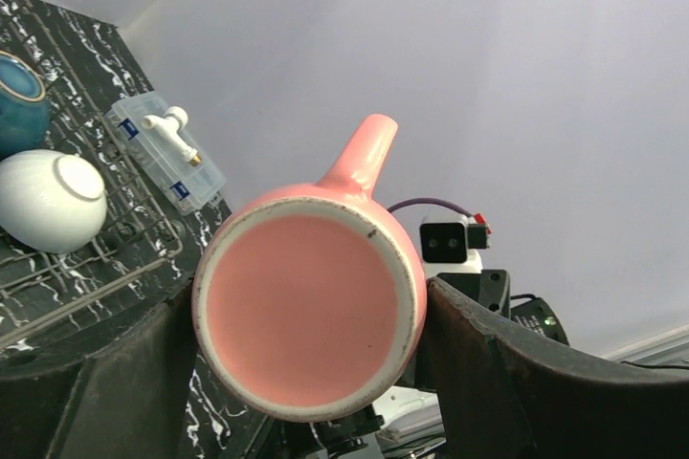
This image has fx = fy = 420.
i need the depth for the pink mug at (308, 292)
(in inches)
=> Roughly 4.3 inches
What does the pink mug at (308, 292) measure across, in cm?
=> Roughly 6.3 centimeters
